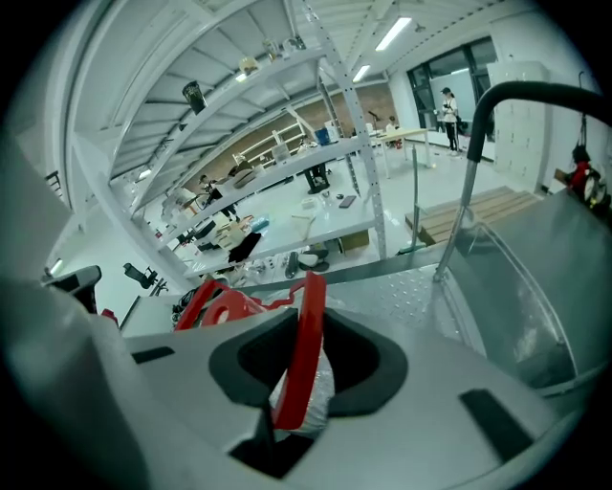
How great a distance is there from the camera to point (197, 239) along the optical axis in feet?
4.479

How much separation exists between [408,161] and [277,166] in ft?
11.767

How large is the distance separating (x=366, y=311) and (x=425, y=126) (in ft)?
18.957

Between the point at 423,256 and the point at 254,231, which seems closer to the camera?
the point at 423,256

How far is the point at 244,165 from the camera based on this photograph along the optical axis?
2.600 ft

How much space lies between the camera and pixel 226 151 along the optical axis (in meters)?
5.043

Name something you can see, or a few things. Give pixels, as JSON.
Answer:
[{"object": "red carry handle", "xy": [304, 345]}]

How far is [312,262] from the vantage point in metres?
1.198

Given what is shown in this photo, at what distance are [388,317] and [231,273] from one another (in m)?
1.638

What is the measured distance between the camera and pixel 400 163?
9.370 ft

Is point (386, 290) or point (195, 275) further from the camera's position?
point (195, 275)

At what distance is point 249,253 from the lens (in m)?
0.997

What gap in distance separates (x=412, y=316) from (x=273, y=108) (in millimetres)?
1470

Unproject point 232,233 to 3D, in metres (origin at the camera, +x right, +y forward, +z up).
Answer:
(-0.592, 1.048, 0.051)

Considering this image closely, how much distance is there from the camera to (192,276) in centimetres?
121.7

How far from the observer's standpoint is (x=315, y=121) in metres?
4.206

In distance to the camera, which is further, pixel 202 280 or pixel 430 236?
pixel 202 280

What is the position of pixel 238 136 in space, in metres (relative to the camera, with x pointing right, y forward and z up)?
(-2.712, 4.556, 3.992)
